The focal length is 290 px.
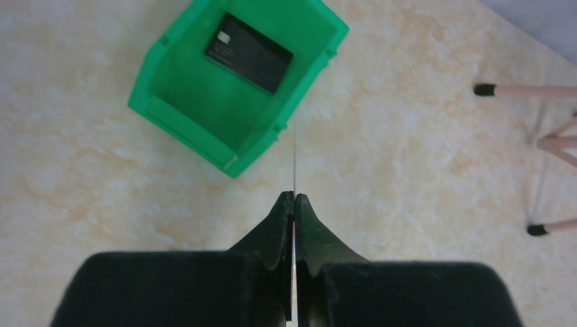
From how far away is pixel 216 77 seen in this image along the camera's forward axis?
0.316 meters

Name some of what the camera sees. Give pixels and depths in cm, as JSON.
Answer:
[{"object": "black card", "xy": [248, 52], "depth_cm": 32.0}, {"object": "green bin", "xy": [170, 88], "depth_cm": 29.9}]

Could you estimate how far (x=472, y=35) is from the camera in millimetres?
442

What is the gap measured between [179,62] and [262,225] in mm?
252

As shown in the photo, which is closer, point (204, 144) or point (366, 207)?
point (204, 144)

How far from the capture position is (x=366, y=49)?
380 mm

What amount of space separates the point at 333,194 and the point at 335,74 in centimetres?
14.9

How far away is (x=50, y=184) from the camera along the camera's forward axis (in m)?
0.268

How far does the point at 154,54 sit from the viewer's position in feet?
0.747

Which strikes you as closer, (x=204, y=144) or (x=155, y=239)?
(x=204, y=144)

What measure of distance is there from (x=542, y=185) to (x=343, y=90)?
40.9 centimetres

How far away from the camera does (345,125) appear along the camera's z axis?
371mm

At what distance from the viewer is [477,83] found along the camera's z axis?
17.56 inches

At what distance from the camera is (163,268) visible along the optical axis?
32 mm

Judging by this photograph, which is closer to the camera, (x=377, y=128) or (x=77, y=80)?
(x=77, y=80)

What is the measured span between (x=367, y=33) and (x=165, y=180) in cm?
30.5

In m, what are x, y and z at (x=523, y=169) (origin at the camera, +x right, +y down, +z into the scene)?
(0.383, 0.011, 0.483)

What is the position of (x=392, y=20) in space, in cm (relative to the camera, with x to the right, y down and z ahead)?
(13.3, -19.2, 39.4)
